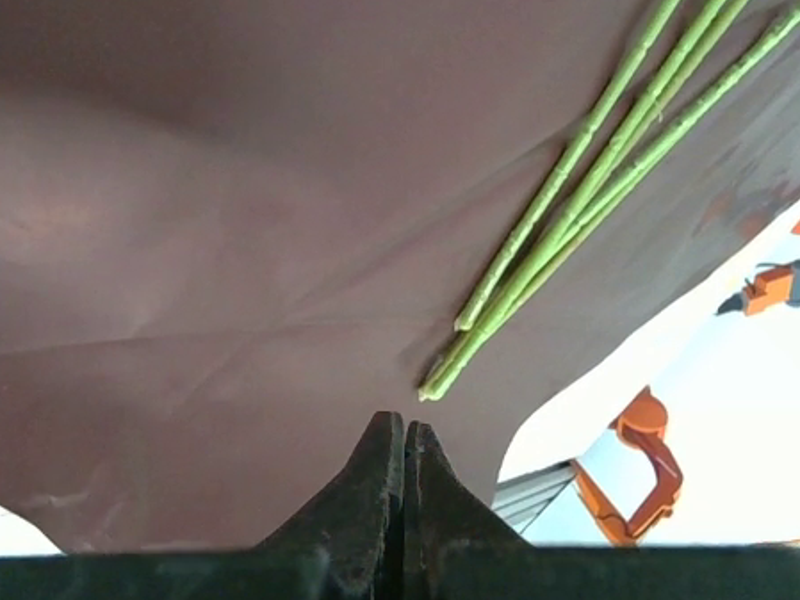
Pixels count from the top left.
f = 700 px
Q: Which horizontal direction must the paper located at (155, 180) itself travel to be centred in the picture? Return JSON.
A: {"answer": "right"}
Q: Which sideways direction is toward the flowers located at (494, 305) for the gripper, left or right? Return JSON.
A: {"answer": "right"}
Q: If the robot picked up the paper located at (155, 180) and set it down at the flowers located at (494, 305), would the object move farther from the camera or closer to the camera? Return JSON.
A: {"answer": "farther"}
Q: Compared with the flowers located at (494, 305), is the paper located at (155, 180) down or up in the picture? Return JSON.
A: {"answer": "up"}
